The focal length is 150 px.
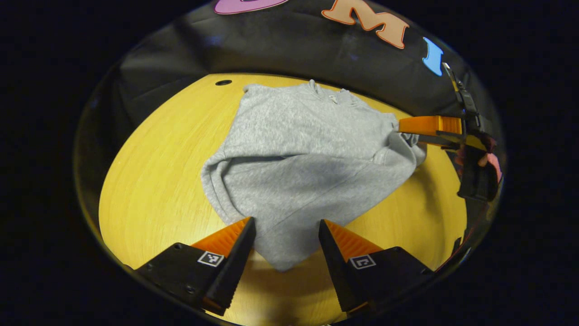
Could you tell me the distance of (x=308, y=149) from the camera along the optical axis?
172 millimetres

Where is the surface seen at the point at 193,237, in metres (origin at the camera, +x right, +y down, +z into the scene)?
(-0.103, 0.087, 0.111)

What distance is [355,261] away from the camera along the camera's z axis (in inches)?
2.38

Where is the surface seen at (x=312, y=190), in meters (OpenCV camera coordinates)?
(0.025, 0.032, 0.155)

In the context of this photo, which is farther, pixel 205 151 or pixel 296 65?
pixel 296 65

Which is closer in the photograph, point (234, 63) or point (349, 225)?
point (349, 225)

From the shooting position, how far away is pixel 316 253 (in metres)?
0.124

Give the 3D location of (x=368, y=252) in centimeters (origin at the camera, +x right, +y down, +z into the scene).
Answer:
(5.6, 6.9, 7.2)

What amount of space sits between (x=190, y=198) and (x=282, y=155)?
0.414 ft

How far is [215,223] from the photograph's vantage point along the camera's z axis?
5.02 inches

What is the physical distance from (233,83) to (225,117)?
205mm

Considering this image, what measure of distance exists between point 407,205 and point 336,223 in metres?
0.154

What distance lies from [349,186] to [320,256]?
98mm

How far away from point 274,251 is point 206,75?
681 millimetres

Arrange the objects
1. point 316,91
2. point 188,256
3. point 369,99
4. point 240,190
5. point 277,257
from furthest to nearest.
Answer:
1. point 369,99
2. point 316,91
3. point 240,190
4. point 277,257
5. point 188,256

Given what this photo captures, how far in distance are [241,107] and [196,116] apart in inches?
4.02

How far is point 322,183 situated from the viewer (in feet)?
0.519

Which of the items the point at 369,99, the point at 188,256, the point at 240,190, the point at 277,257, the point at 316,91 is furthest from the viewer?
the point at 369,99

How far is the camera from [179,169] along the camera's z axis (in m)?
0.156

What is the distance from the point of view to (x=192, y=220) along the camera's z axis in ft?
0.403

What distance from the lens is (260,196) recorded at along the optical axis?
149mm

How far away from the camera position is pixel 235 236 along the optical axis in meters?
0.095

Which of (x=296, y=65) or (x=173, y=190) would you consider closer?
(x=173, y=190)
